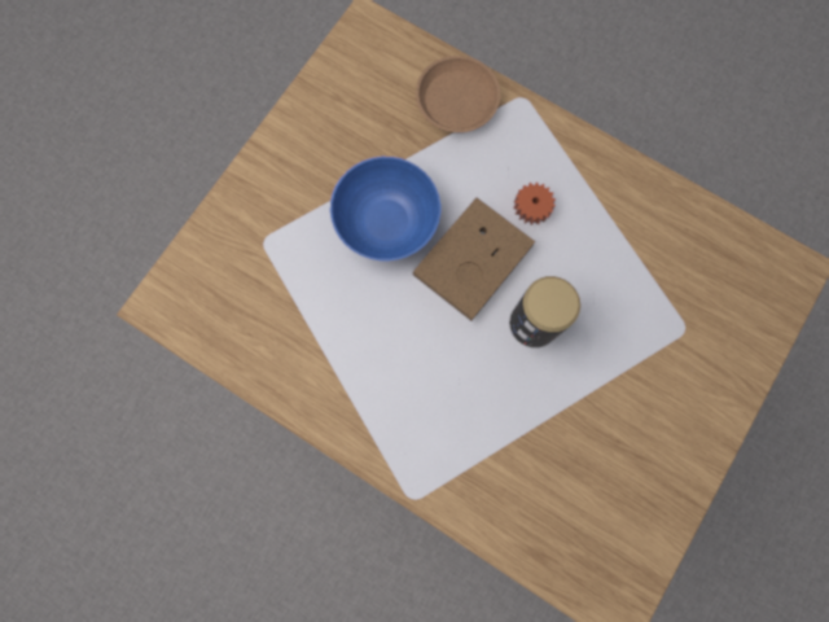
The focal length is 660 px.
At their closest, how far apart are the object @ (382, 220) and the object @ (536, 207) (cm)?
10.6 centimetres.
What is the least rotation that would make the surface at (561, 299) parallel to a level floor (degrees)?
0 deg.
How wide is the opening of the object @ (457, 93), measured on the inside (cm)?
11.0 centimetres.
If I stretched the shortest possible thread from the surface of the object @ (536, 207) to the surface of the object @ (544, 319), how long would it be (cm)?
10.5 centimetres.
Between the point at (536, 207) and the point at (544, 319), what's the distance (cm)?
20.1 centimetres.
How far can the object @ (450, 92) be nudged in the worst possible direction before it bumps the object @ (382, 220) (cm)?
8.1 centimetres.
